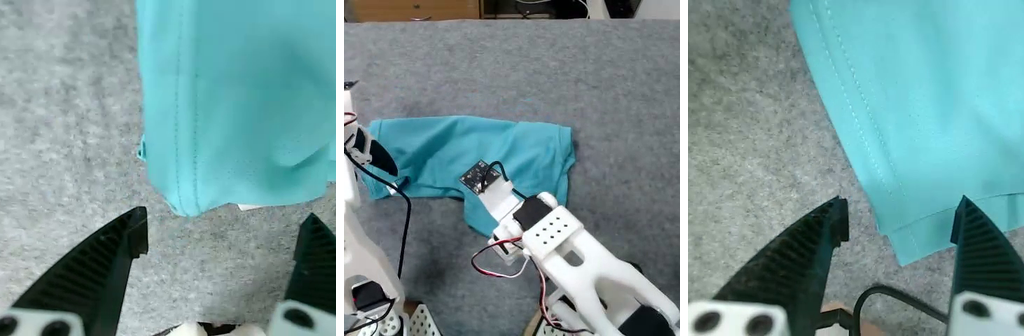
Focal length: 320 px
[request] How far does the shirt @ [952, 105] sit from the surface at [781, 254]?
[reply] Around 9.6 cm, point to point.
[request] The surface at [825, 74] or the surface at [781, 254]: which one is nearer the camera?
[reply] The surface at [781, 254] is nearer the lens.
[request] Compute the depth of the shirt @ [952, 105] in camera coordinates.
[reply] About 14.2 cm.
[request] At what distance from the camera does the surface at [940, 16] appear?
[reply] 12.6 cm.
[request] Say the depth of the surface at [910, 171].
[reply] I'd say 15.5 cm.
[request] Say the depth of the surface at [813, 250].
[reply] Roughly 10.1 cm.
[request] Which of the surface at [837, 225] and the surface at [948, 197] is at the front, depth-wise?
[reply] The surface at [837, 225] is closest.
